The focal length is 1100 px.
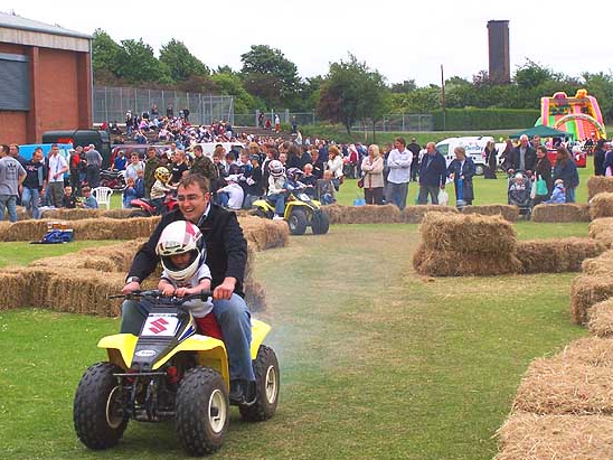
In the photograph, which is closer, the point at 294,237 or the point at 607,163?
the point at 294,237

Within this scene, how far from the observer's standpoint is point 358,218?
2459cm

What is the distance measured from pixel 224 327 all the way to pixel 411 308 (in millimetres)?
5587

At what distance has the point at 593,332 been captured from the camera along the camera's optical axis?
8828 millimetres

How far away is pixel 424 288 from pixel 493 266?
5.62ft

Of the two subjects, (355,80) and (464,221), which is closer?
(464,221)

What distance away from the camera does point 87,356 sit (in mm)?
9818

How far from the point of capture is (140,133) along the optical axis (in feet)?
174

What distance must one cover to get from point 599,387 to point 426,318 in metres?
5.25

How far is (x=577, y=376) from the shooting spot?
269 inches

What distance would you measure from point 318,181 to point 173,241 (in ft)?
65.9

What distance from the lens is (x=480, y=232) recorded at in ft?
50.3

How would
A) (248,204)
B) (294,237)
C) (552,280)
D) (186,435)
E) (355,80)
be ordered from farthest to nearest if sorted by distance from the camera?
(355,80) > (248,204) > (294,237) > (552,280) > (186,435)

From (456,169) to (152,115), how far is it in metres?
43.0

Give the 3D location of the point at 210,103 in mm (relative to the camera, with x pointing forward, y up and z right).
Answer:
(72788, 8397, -6354)

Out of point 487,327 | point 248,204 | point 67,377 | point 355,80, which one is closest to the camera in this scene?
point 67,377

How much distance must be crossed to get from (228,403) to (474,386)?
2.33 m

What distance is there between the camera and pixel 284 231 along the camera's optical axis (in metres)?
19.3

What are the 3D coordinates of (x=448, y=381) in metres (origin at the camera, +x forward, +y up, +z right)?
(8.72, -1.20, 1.12)

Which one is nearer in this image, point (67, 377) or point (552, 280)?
point (67, 377)

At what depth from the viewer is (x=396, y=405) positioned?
26.0 ft

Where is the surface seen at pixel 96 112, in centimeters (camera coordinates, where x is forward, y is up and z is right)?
(6599, 708, -1264)

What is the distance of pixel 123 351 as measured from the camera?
22.5ft
